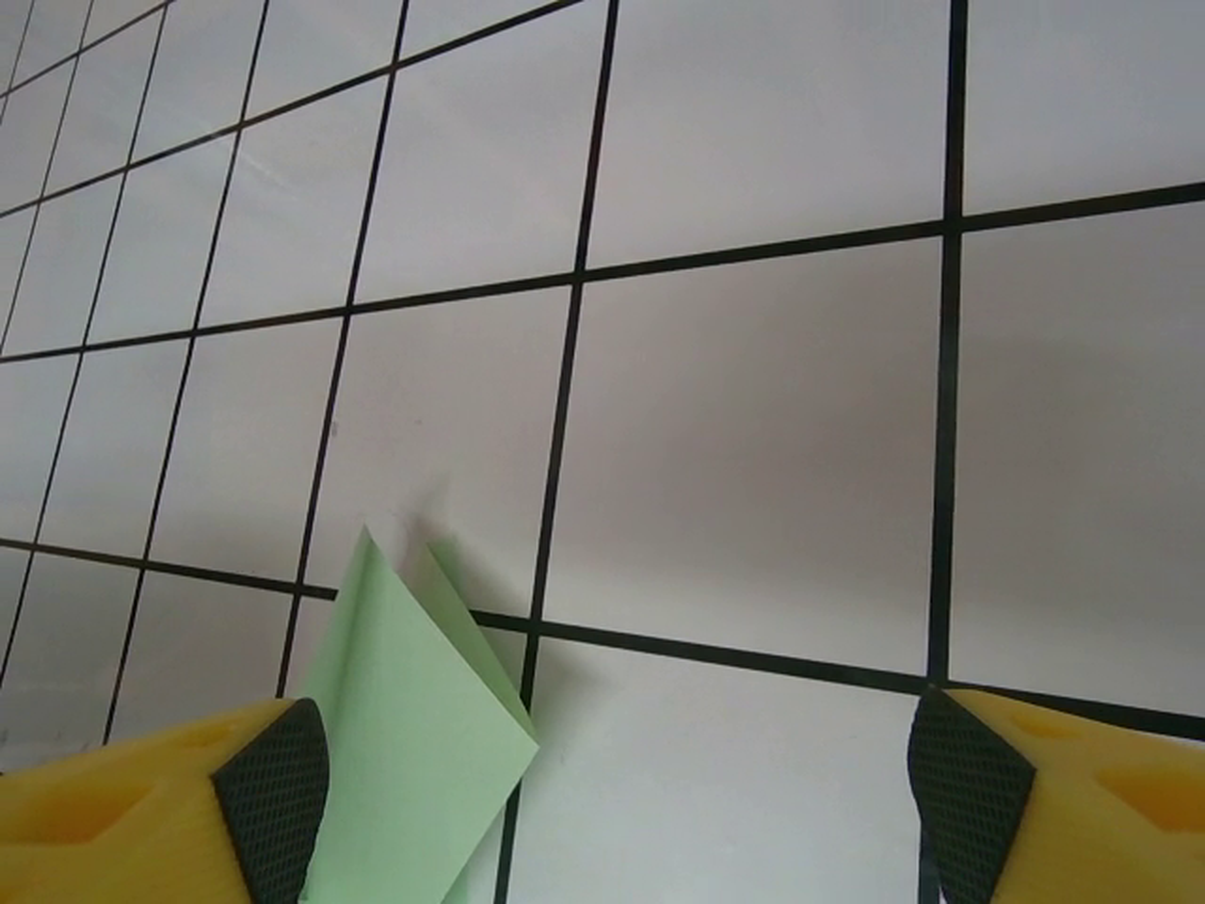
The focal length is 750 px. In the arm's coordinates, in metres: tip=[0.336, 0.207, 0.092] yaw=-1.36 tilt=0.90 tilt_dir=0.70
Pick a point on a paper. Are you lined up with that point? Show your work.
Paper: at (428, 726)
Spot straight below the gripper: (809, 713)
Offset right in the image ≈ -0.101 m
Offset up in the image ≈ -0.003 m
Image right, in the arm's axes = (cos(yaw), sin(yaw)) = (cos(-1.36), sin(-1.36)) = (0.209, -0.978)
Image up, in the arm's axes = (-sin(yaw), cos(yaw)) = (0.978, 0.209)
Move = offset right × image right + offset up × image up = -0.101 × (0.209, -0.978) + (-0.003) × (0.978, 0.209) = (-0.024, 0.098) m
Target = tip + move = (0.336, 0.207) + (-0.024, 0.098) = (0.312, 0.305) m
Distance to move = √((-0.024)² + 0.098²) = 0.101 m
Lined up (within 0.02 m)? 0.101 ≥ 0.02, so no
